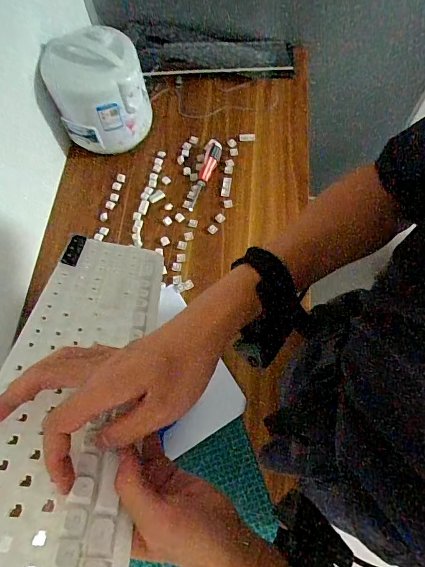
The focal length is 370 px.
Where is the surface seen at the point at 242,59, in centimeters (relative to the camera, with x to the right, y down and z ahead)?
(9.4, -70.3, 116.5)

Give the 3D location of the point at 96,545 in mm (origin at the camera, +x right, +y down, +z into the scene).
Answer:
(-74, 167, 236)

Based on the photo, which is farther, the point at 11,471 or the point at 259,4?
the point at 259,4

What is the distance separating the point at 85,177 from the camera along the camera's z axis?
3.155ft

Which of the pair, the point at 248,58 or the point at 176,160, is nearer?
the point at 176,160

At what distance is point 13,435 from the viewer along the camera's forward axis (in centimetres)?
28.1

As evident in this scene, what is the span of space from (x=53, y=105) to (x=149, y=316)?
71.5cm

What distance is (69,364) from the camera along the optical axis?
0.279m

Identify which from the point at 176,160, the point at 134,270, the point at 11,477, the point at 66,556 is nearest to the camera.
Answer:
the point at 66,556

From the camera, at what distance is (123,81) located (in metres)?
0.814

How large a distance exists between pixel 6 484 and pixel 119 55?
859 millimetres

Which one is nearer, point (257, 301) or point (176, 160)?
point (257, 301)

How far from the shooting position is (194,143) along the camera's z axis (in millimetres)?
970

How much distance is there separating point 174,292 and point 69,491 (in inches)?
21.65

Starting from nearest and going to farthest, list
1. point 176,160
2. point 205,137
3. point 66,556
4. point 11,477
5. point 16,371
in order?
point 66,556 → point 11,477 → point 16,371 → point 176,160 → point 205,137

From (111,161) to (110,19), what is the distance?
0.483 meters

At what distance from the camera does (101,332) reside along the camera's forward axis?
385 millimetres

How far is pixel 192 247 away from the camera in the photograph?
2.735 ft

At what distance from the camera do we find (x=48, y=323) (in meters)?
0.379

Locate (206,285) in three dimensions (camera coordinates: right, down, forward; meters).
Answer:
(-0.014, 0.005, 0.797)

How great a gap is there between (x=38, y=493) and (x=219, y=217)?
2.248ft

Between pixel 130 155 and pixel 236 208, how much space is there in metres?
0.332

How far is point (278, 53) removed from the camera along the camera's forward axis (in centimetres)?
108.4
